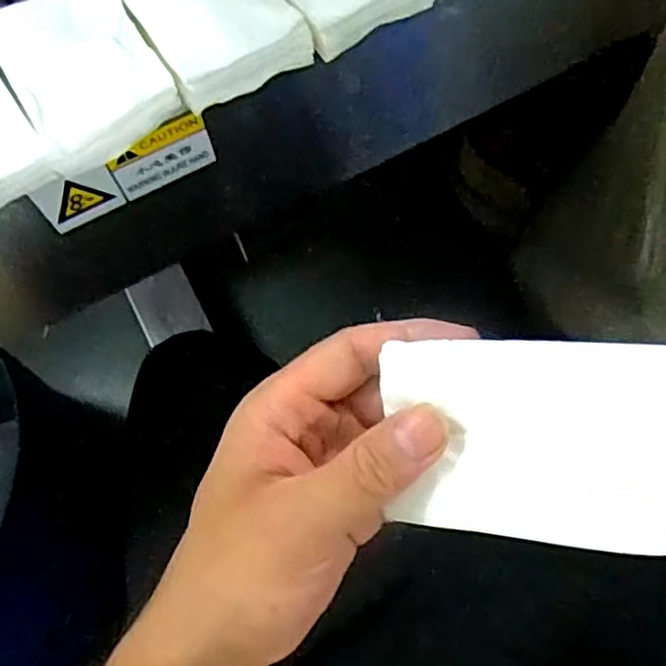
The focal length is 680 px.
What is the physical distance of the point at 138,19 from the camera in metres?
0.35

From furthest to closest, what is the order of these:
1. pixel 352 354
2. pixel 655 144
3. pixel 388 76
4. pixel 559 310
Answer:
pixel 388 76, pixel 559 310, pixel 655 144, pixel 352 354

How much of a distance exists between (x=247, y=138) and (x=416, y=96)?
267 millimetres

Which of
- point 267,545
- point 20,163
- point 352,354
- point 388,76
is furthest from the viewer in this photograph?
point 388,76

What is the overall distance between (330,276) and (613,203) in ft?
1.94

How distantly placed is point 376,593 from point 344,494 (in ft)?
0.97

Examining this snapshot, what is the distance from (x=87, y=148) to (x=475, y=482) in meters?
0.24

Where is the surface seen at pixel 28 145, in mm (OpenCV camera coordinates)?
(-154, -95, 334)

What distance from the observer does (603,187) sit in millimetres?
668

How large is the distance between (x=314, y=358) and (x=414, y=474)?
0.193ft

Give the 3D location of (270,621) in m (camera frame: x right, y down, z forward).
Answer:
(-0.022, 0.100, 0.240)

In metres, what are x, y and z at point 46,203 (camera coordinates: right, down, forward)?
(-0.158, -0.071, 0.365)

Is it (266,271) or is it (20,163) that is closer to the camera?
(20,163)

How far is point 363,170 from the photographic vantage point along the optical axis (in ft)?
3.55

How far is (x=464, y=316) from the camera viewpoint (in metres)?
1.16

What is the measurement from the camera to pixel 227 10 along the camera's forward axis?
1.147 ft

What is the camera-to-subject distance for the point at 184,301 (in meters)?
1.17

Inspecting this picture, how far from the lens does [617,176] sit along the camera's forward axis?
63.7cm

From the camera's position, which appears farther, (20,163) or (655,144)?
(655,144)

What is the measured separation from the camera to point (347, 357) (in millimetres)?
271

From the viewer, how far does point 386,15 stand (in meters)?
0.36

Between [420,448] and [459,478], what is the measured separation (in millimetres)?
21

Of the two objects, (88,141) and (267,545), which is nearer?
(267,545)
